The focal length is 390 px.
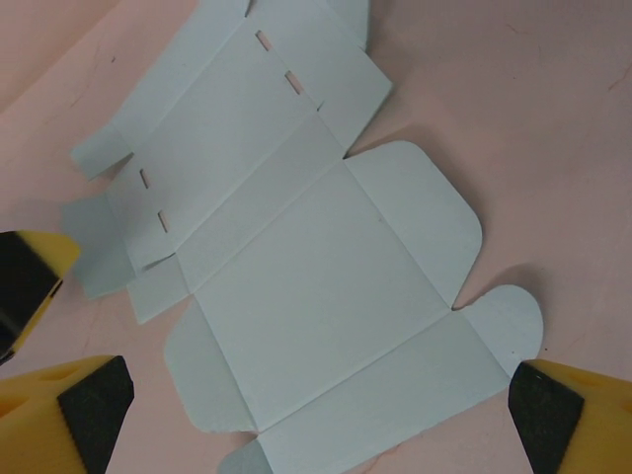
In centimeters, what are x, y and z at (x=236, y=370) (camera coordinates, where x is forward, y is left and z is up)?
(25.2, 5.0, -8.7)

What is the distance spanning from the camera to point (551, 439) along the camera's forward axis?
0.078m

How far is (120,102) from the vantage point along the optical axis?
13.62 inches

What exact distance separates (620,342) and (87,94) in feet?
1.471

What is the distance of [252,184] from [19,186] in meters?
0.337

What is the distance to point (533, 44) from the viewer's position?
0.181 m

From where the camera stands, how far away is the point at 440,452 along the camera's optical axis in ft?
0.607

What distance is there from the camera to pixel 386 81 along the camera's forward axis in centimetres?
21.6

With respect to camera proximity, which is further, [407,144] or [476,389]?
[407,144]

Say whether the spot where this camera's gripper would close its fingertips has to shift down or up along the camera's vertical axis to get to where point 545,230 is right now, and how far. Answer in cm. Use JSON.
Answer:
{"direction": "up", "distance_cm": 3.7}

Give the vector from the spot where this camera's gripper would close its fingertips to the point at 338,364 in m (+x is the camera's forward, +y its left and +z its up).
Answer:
(0.122, -0.012, -0.038)

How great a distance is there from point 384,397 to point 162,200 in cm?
21.8

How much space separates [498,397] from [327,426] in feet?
0.304

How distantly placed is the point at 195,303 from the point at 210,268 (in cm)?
2.9

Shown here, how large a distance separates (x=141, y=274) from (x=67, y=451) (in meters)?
0.254

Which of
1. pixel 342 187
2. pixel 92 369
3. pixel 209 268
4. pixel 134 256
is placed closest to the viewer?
pixel 92 369

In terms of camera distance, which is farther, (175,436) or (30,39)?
(30,39)

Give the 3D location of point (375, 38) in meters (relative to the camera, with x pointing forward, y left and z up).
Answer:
(0.224, -0.036, 0.115)

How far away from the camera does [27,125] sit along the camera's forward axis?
435mm

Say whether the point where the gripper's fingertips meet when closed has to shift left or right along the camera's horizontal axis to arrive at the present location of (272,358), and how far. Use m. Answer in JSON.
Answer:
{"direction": "left", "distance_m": 0.027}

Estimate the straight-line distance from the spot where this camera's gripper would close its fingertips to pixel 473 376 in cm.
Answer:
11.8

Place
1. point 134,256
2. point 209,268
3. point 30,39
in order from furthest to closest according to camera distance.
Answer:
point 30,39
point 134,256
point 209,268

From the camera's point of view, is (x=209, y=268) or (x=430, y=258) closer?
(x=430, y=258)

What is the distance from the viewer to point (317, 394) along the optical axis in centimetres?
22.1

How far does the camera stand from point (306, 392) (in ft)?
0.737

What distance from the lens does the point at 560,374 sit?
8.0 cm

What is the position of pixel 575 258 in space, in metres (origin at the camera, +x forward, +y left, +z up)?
(0.165, -0.112, -0.009)
